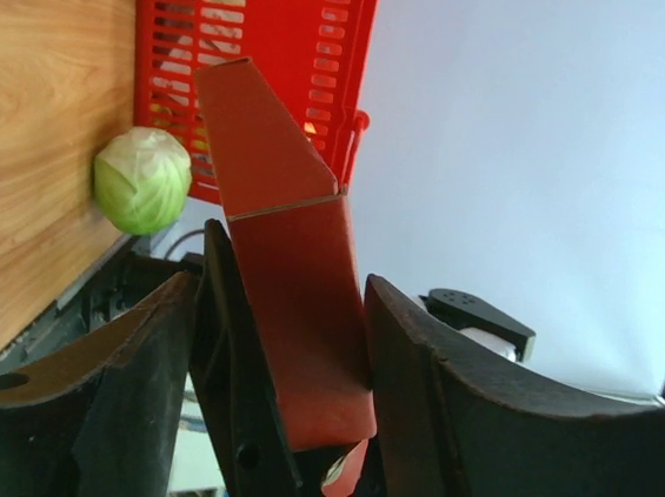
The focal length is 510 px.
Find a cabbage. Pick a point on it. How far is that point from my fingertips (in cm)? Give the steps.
Where the fingertips would meet: at (277, 279), depth ≈ 14.9 cm
Cabbage: at (143, 181), depth ≈ 44.5 cm
Ahead = object depth − fingertip depth = 44.5 − 14.9 = 29.6 cm
Right of the fingertips ≈ -12.0 cm
Down from the fingertips ≈ -5.1 cm
Straight-line distance = √(ahead² + right² + down²) = √(29.6² + (-12.0)² + (-5.1)²) = 32.3 cm
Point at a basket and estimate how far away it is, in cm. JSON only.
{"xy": [267, 4], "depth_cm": 48.4}
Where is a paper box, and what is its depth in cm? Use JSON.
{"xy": [293, 273], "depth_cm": 12.7}
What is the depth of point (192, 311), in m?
0.144
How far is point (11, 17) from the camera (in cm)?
30.4
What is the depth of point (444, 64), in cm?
78.2
